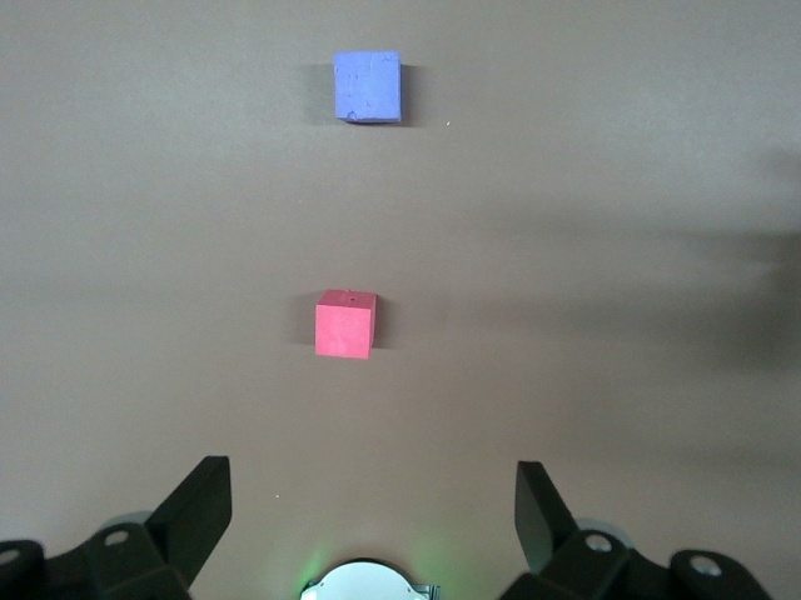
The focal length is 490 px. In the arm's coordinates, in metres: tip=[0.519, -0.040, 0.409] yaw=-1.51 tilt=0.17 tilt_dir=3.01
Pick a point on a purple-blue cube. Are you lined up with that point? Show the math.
Purple-blue cube: at (368, 86)
Spot straight below the gripper: (406, 267)
Gap right in the picture ≈ -0.032 m
Gap up in the picture ≈ 0.187 m
Picture right, in the arm's axes = (cos(yaw), sin(yaw)) = (cos(-1.51), sin(-1.51)) = (0.061, -0.998)
Picture up, in the arm's axes = (-sin(yaw), cos(yaw)) = (0.998, 0.061)
Move = gap right * picture right + gap up * picture up = -0.032 * (0.061, -0.998) + 0.187 * (0.998, 0.061) = (0.185, 0.043) m
Target = tip + move = (0.519, -0.040) + (0.185, 0.043) = (0.704, 0.003) m
Distance to move = sqrt(0.185^2 + 0.043^2) = 0.190 m
Lined up (within 0.02 m)? 0.190 >= 0.02, so no
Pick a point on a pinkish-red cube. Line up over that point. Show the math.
Pinkish-red cube: at (346, 326)
Spot straight below the gripper: (406, 267)
Gap right in the picture ≈ -0.066 m
Gap up in the picture ≈ -0.054 m
Picture right, in the arm's axes = (cos(yaw), sin(yaw)) = (cos(-1.51), sin(-1.51)) = (0.061, -0.998)
Picture up, in the arm's axes = (-sin(yaw), cos(yaw)) = (0.998, 0.061)
Move = gap right * picture right + gap up * picture up = -0.066 * (0.061, -0.998) + (-0.054) * (0.998, 0.061) = (-0.058, 0.063) m
Target = tip + move = (0.519, -0.040) + (-0.058, 0.063) = (0.461, 0.023) m
Distance to move = sqrt((-0.058)^2 + 0.063^2) = 0.086 m
Already lined up (within 0.02 m)? 0.086 >= 0.02, so no
